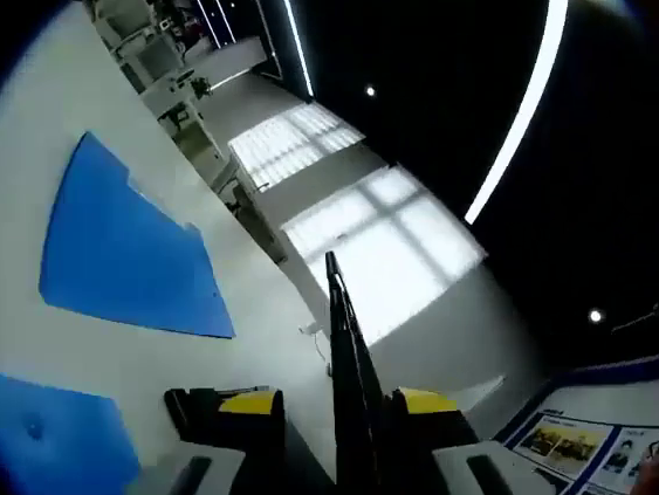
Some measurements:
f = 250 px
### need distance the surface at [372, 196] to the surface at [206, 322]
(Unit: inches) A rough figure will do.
112 inches

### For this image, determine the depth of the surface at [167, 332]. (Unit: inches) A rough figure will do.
8 inches

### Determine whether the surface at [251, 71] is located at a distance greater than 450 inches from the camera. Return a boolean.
false

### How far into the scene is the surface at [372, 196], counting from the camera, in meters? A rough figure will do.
2.97 meters

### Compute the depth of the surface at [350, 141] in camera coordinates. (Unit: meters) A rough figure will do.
3.50 meters

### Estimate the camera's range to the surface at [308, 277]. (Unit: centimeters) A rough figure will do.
263 centimeters

